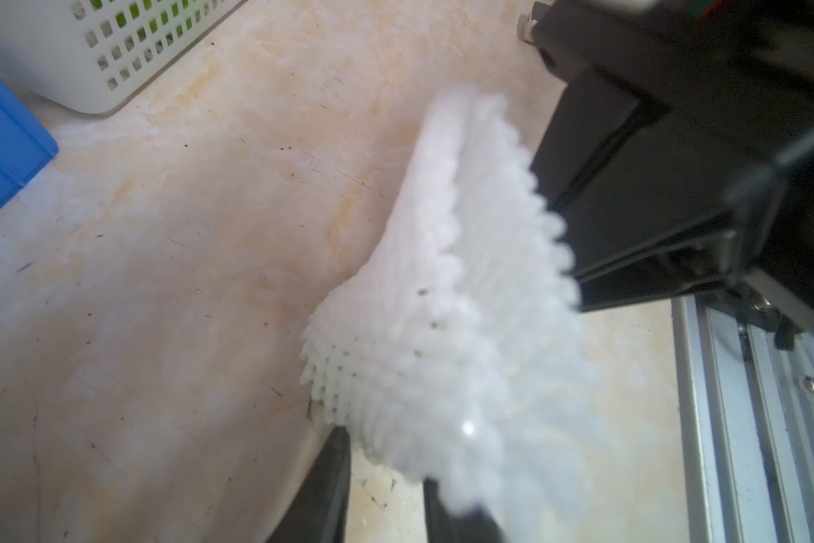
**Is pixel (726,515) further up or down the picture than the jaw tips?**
down

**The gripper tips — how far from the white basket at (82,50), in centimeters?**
23.9

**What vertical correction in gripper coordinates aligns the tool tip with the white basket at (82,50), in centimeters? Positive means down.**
-11.2

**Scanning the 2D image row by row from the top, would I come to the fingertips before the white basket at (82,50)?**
no

